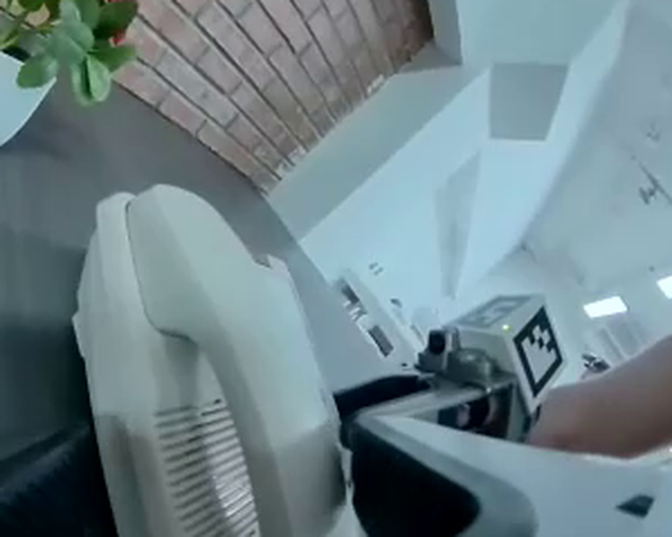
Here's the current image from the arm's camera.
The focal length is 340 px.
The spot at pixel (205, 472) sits 9.9 centimeters from the camera.
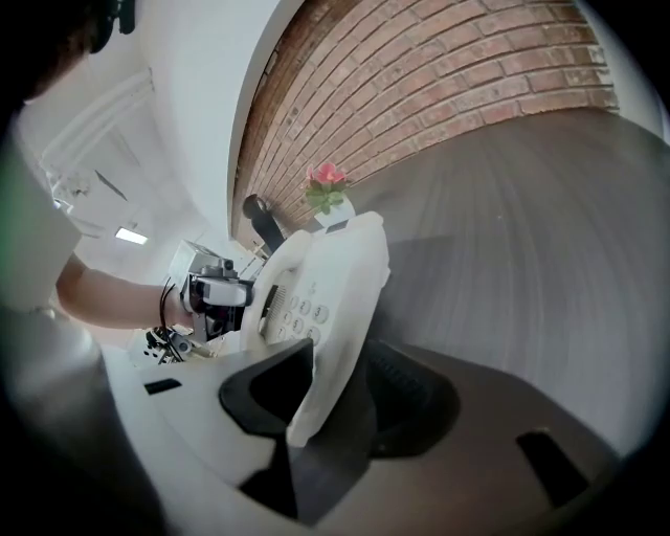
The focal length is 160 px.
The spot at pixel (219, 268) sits 22.4 centimeters from the camera.
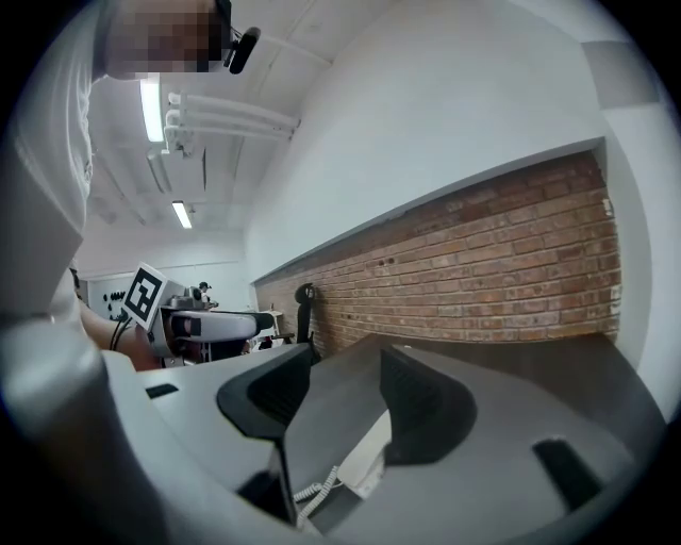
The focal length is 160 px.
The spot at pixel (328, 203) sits 103.5 centimeters from the camera.
